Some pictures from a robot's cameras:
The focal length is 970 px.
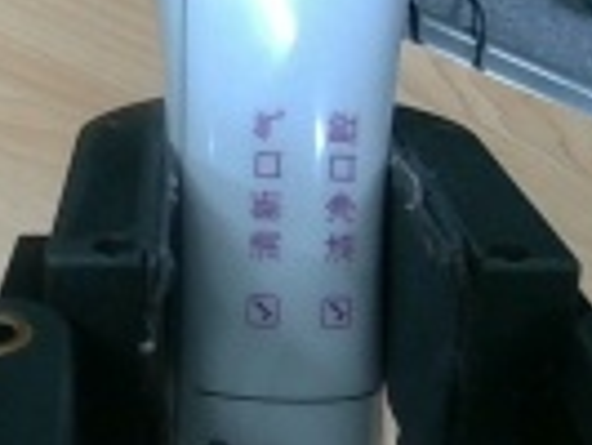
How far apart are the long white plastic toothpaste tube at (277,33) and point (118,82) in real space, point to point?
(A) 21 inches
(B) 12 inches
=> (B)
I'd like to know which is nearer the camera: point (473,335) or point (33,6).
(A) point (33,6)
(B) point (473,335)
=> (B)
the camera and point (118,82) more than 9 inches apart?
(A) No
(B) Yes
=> (B)
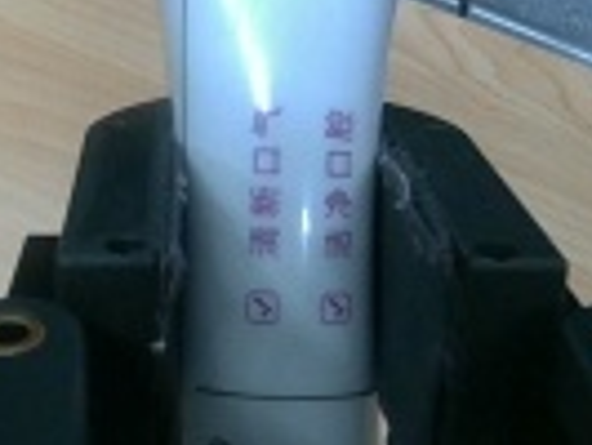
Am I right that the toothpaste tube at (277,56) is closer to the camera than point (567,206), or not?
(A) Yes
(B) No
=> (A)
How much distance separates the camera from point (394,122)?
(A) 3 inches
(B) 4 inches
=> (B)
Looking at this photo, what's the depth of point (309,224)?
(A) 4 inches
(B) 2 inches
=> (A)
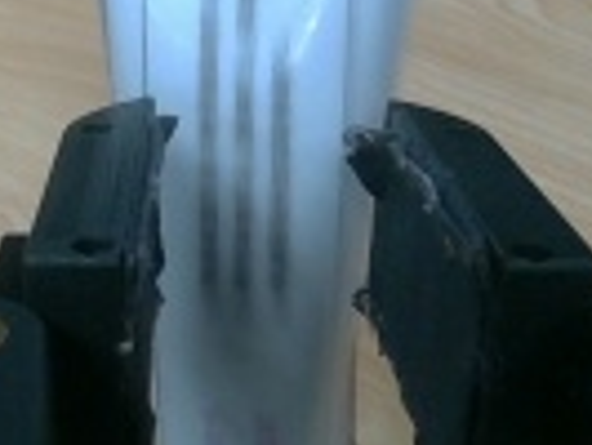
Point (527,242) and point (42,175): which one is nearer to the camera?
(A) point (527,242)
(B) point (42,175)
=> (A)
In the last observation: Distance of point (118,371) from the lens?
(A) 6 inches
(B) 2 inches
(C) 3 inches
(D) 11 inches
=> (C)
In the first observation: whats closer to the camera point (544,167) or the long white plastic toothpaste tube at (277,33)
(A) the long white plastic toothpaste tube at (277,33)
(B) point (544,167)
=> (A)
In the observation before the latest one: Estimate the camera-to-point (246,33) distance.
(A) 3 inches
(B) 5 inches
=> (A)
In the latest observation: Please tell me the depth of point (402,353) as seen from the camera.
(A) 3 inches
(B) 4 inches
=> (B)
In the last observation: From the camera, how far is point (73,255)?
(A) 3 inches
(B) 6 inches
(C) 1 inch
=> (A)
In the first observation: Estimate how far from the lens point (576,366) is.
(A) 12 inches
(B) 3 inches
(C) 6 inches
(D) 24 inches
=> (B)
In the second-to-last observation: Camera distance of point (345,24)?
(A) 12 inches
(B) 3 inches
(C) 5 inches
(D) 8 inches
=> (B)
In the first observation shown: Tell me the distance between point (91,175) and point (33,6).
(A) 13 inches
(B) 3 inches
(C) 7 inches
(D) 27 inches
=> (A)
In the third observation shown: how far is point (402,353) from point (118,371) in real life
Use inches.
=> 1 inch.
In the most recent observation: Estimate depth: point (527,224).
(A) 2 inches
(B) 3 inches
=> (B)
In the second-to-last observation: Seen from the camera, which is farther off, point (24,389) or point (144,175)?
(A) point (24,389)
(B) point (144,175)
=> (B)
